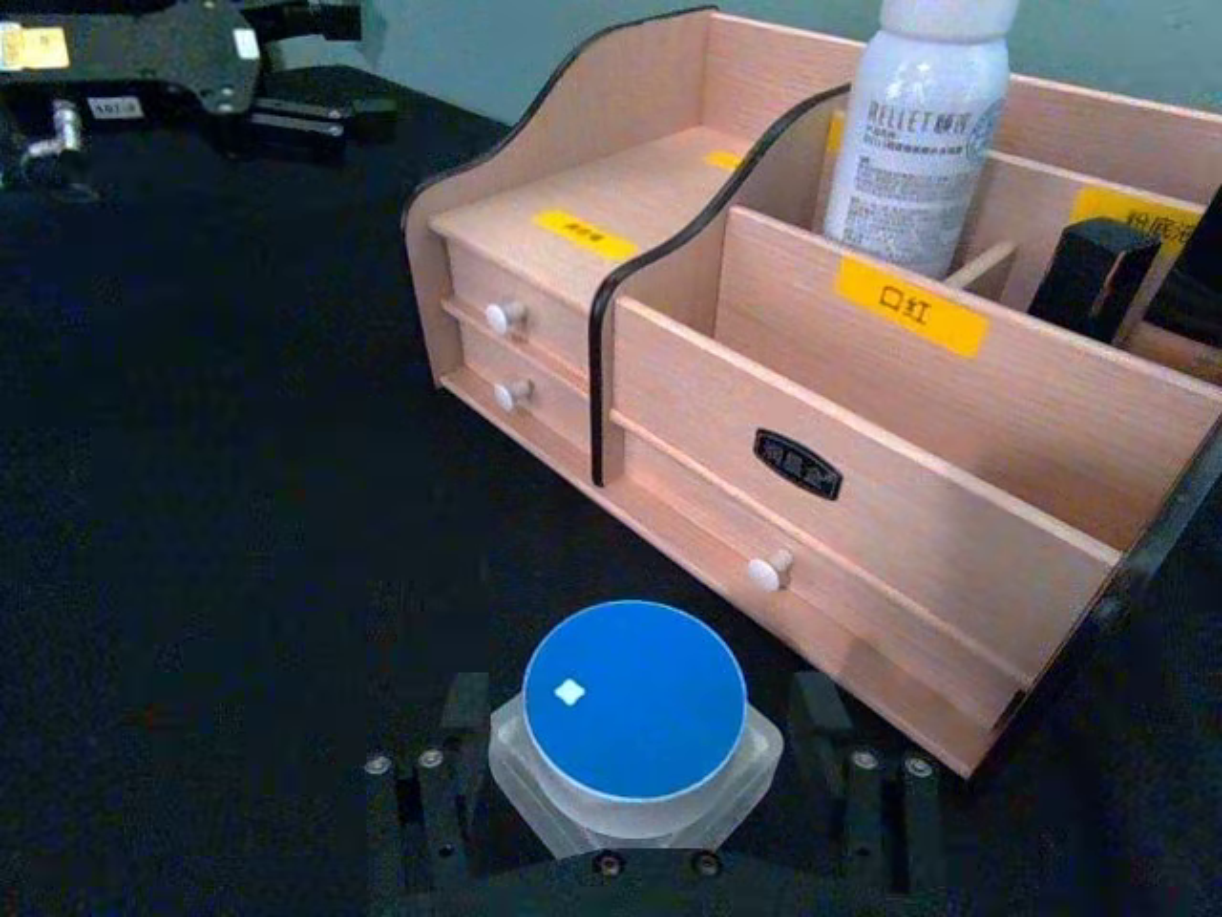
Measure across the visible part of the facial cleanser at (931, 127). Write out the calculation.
Real span ≈ 4.4 cm
Endpoints: (847, 105), (991, 143)
Span in pixels = √((991 - 847)² + (143 - 105)²) = 149 px
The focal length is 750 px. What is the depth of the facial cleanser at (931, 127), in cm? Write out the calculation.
Distance = focal length · real span / span in pixels = 750 · 4.4 / 149 = 22.1 cm
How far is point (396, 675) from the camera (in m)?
0.246
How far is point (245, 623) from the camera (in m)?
0.262
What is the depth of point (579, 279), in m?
0.274
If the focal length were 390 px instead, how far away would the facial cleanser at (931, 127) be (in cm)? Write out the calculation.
Distance = focal length · real span / span in pixels = 390 · 4.4 / 149 = 11.5 cm
